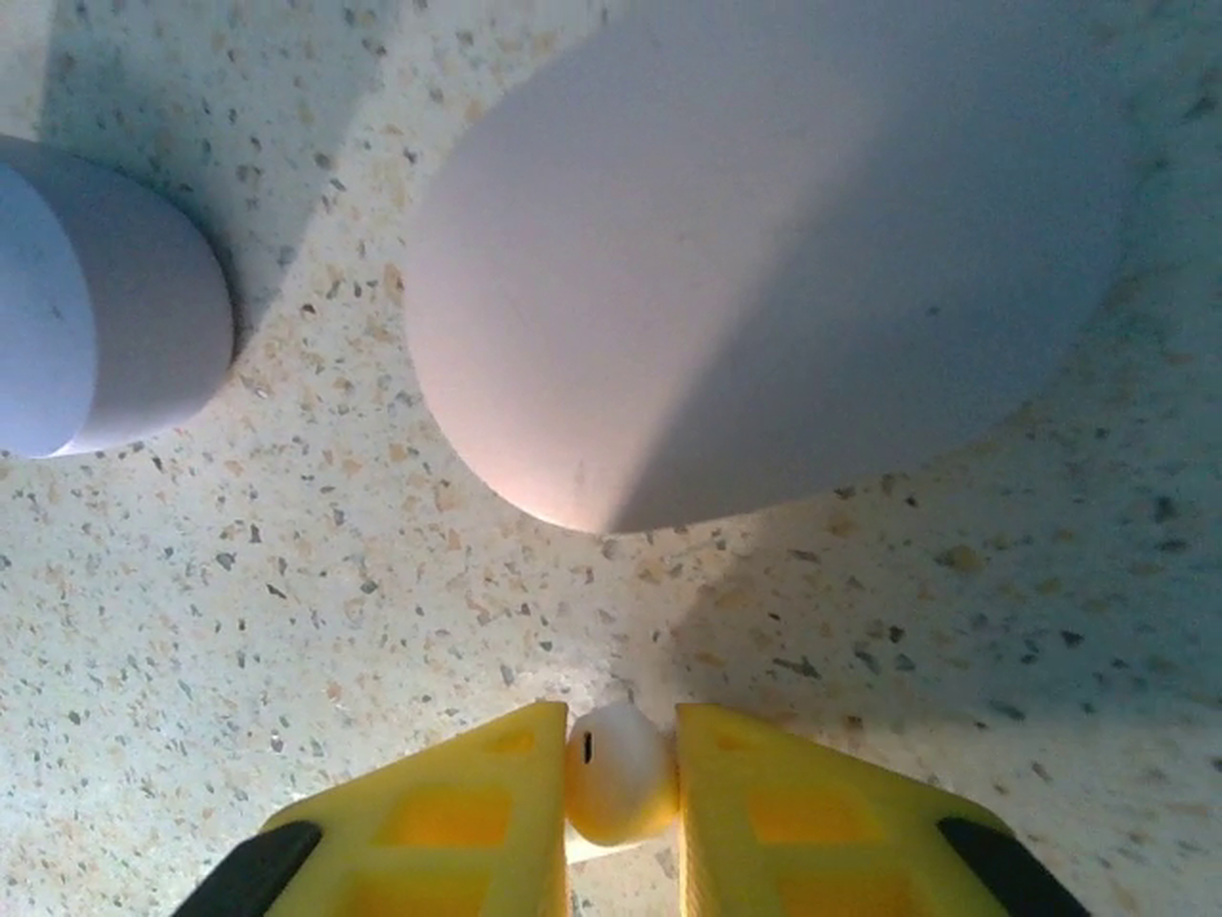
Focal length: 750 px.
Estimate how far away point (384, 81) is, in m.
0.094
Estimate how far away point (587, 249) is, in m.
0.061
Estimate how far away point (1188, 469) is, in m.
0.068
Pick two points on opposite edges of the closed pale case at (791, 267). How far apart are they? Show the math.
Actual span ≈ 5.7 cm
Opposite edges: (405, 267), (1114, 267)
Span in pixels = 1114 − 405 = 709 px
